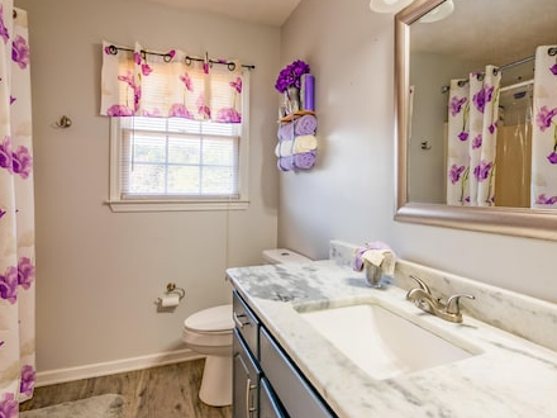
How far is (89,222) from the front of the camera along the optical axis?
2.08 metres

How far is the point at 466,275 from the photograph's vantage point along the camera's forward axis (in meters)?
1.01

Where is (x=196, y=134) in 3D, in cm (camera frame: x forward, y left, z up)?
(230, 60, 55)

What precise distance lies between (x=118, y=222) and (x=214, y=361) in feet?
3.57

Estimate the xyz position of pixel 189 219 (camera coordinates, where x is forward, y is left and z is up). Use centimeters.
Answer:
(230, 64, -7)

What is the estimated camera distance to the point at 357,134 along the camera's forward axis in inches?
60.9

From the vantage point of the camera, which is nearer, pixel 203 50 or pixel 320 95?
pixel 320 95

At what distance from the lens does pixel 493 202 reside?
94 centimetres

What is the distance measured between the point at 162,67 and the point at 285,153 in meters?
1.04

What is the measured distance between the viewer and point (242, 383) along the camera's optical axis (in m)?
1.29

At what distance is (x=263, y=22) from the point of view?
7.75 ft

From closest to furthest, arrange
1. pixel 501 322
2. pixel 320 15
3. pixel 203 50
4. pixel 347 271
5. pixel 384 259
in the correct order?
pixel 501 322 → pixel 384 259 → pixel 347 271 → pixel 320 15 → pixel 203 50

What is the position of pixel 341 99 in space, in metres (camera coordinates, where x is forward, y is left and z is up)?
(1.68, -0.34, 0.59)

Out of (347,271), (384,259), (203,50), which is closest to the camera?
(384,259)

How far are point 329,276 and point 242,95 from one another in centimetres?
161

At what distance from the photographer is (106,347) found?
2165mm

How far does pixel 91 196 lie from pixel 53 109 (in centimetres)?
58

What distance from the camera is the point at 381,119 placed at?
4.54ft

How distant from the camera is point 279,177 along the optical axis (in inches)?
99.1

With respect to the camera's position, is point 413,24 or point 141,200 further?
point 141,200

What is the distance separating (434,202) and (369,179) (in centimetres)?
38

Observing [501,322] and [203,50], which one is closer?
[501,322]

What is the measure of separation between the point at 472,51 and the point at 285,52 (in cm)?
163
